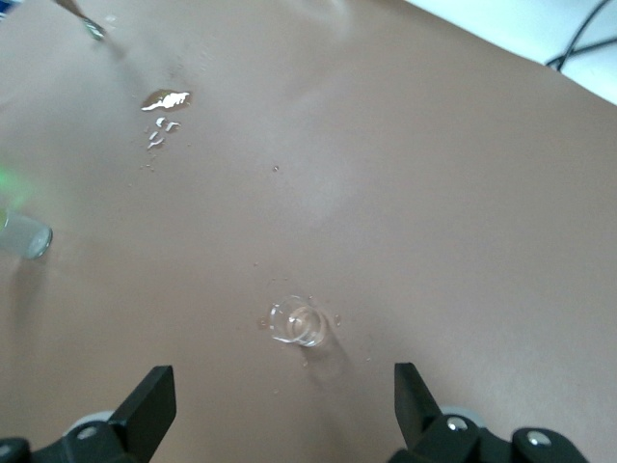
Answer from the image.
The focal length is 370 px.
Measured from the fingertips, the cup at pixel (296, 322) is 30.3cm away.
